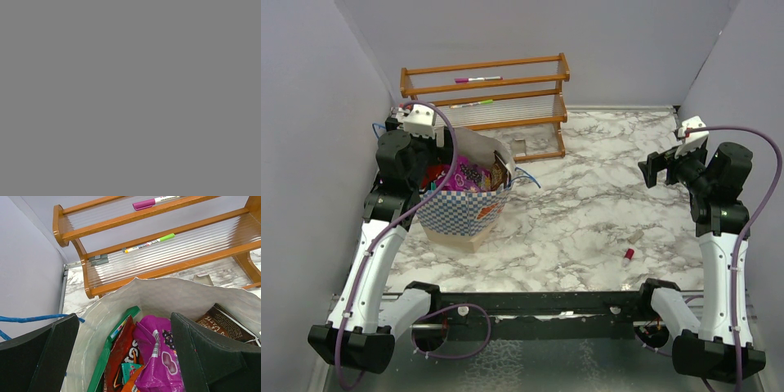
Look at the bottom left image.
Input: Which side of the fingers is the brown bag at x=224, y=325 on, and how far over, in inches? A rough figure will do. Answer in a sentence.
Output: Relative to the jaws, the side-to-side position of the brown bag at x=224, y=325 is 7 in right.
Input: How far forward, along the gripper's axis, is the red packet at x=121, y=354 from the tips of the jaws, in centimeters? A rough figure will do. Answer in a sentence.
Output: The fingertips would draw level with the red packet at x=121, y=354 after a forward move of 3 cm.
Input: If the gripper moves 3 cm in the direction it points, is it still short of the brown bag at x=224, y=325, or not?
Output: yep
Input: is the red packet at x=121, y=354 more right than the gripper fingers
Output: nope
